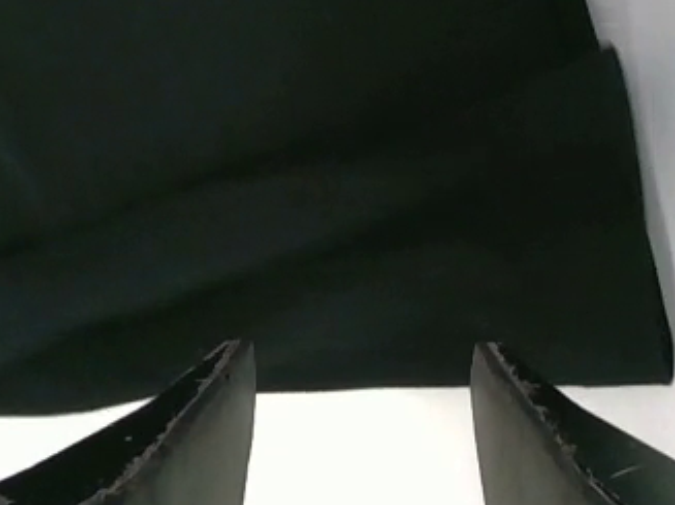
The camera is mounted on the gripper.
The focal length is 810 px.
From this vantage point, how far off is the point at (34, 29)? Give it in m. I'd estimate 0.27 meters.
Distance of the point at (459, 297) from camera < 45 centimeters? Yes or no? Yes
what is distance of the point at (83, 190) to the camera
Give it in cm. It's about 29 centimeters away.
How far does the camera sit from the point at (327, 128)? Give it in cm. Looks like 24 centimeters.
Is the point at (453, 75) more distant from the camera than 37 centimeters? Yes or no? No
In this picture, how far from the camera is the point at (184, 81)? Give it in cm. 26 centimeters from the camera.
